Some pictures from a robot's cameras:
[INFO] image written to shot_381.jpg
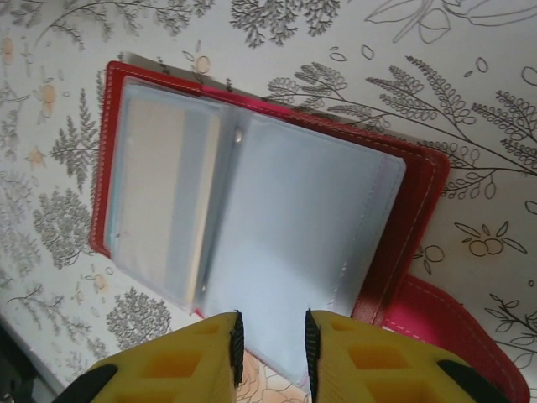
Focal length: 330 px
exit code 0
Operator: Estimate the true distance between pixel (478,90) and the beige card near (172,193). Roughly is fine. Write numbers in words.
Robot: Twelve centimetres
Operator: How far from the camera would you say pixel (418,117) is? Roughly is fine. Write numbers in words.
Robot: Eleven centimetres
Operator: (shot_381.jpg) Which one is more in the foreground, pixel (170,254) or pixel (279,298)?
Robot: Pixel (279,298)
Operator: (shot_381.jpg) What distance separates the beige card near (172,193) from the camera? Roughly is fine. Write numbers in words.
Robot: Fifteen centimetres
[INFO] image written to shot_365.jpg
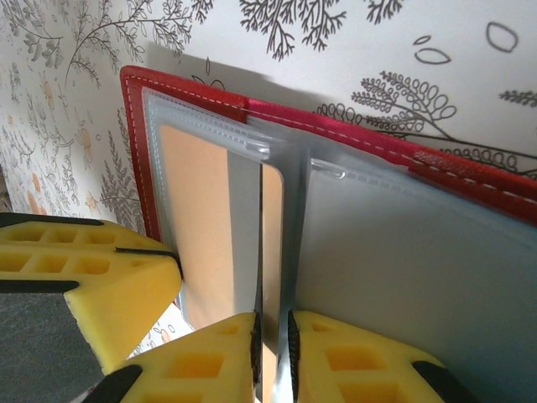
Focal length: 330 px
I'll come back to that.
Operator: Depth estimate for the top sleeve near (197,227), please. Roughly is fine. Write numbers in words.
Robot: Eleven centimetres
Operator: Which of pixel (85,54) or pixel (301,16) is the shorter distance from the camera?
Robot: Pixel (301,16)
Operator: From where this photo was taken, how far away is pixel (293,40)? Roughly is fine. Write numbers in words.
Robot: Eight centimetres
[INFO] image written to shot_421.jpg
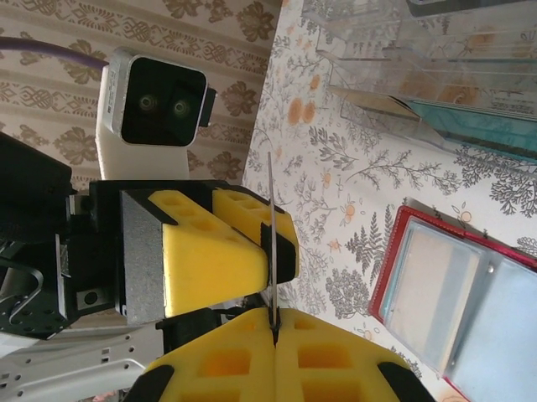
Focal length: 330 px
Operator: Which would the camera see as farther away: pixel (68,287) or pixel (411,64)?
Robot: Pixel (411,64)
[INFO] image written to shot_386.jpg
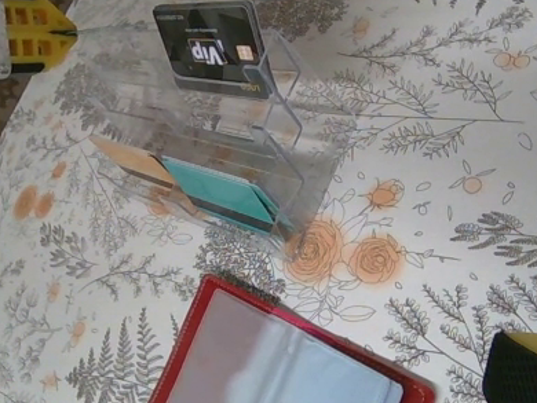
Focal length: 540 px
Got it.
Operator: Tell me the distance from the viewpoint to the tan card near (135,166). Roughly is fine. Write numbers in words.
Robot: Thirty-nine centimetres
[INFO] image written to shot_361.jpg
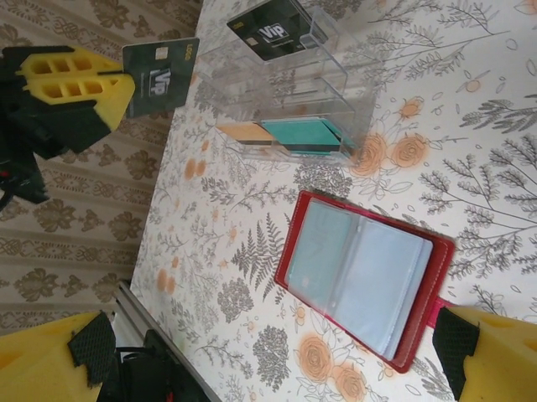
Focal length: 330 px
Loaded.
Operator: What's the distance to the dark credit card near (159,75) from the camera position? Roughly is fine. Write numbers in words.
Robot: Twenty-four centimetres
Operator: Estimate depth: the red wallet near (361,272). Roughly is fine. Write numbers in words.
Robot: Twenty-seven centimetres
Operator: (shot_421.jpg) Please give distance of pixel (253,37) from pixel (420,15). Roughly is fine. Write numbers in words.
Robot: Forty-eight centimetres
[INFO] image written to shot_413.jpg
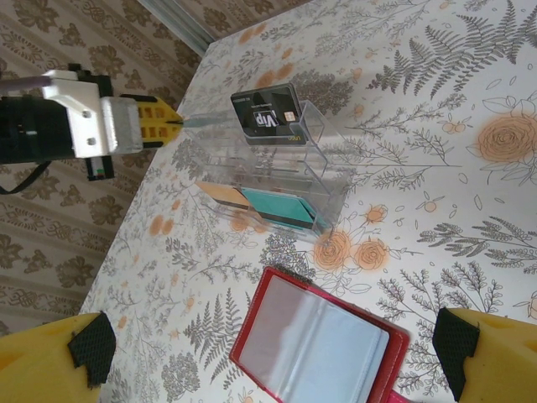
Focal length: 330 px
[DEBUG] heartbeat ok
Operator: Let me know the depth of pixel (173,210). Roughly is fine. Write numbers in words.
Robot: Fifty-five centimetres
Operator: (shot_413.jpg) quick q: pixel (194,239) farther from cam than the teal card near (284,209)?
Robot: Yes
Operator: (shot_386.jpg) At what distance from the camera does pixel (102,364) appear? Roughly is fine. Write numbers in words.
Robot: Thirty-nine centimetres
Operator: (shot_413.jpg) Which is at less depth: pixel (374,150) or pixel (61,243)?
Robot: Pixel (374,150)
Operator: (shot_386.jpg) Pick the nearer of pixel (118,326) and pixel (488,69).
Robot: Pixel (488,69)
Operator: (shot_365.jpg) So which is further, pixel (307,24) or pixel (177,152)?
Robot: Pixel (177,152)
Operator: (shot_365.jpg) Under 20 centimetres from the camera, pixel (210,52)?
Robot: Yes
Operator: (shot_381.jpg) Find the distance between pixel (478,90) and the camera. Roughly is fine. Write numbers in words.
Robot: Ten centimetres
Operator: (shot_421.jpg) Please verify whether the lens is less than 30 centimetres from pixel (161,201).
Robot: Yes
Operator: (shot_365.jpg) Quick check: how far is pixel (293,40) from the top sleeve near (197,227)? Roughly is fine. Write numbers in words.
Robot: Six centimetres
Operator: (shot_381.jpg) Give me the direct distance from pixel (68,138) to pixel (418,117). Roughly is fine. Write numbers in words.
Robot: Twenty centimetres
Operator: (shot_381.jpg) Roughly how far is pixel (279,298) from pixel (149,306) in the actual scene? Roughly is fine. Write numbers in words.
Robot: Nine centimetres
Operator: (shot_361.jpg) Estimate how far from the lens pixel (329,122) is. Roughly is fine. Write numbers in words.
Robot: Twenty-eight centimetres
